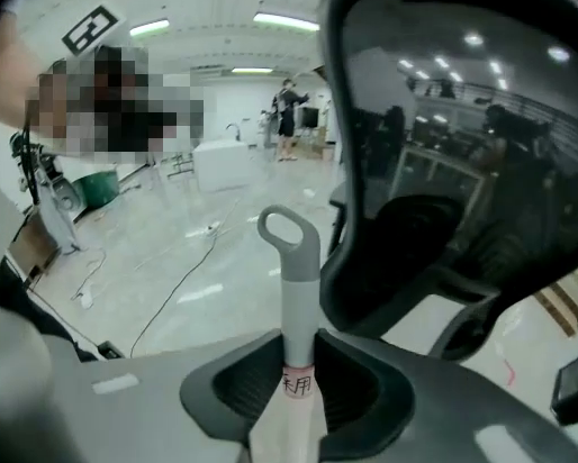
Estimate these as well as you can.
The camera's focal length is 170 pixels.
The spot at [235, 310] lies at roughly 0.885 m from the camera.
Relative to the camera, the spot at [219, 281] sits at a depth of 1.062 m.
From where the picture was taken, the spot at [196, 292] is about 0.981 m away.
Between the spot at [171, 274] and the spot at [243, 166], the lens is nearest to the spot at [171, 274].
The distance of the spot at [219, 281] from the spot at [196, 292] is about 0.168 m.
The spot at [218, 184] sits deeper in the scene than the spot at [202, 336], by 1.726 m.
